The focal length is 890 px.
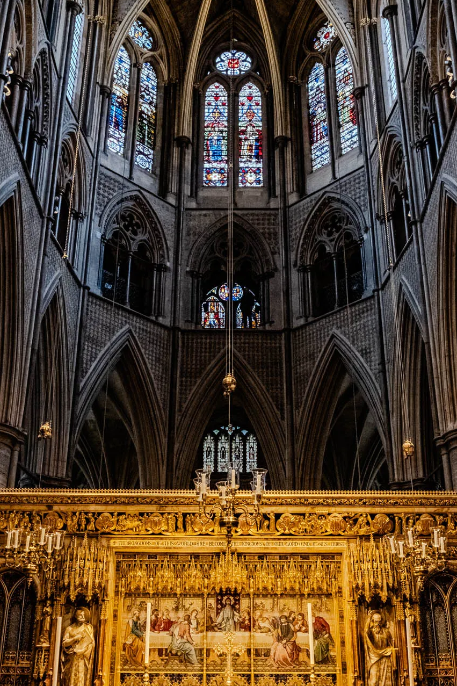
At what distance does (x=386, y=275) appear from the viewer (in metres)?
23.9

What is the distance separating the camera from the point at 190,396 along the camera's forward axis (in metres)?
26.3

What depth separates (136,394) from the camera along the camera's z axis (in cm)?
2621

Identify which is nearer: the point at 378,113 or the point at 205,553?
the point at 205,553

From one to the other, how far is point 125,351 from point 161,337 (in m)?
1.46

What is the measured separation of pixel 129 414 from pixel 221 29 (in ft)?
47.7

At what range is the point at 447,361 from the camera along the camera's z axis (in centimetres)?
1901

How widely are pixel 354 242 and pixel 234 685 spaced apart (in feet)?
55.6

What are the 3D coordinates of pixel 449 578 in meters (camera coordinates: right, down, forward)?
(3.06, 3.26, 12.33)

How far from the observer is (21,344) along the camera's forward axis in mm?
19126

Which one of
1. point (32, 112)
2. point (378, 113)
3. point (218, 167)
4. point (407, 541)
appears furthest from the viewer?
point (218, 167)

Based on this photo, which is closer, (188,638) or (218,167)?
(188,638)

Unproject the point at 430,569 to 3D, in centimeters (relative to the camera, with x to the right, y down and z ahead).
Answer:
(261, 292, 1148)

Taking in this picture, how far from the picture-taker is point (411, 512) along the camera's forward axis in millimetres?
12397

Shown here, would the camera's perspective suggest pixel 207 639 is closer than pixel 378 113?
Yes

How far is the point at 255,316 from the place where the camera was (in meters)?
28.1

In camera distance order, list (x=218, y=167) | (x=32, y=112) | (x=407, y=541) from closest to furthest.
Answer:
(x=407, y=541) → (x=32, y=112) → (x=218, y=167)

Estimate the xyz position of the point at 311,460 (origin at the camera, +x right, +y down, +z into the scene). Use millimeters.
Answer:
(2361, 3339, 25341)

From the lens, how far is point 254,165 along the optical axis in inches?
1183

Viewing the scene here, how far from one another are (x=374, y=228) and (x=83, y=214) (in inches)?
326

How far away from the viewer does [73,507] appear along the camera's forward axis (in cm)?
1236

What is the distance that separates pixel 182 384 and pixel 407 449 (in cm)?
912

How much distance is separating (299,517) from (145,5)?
2108 cm
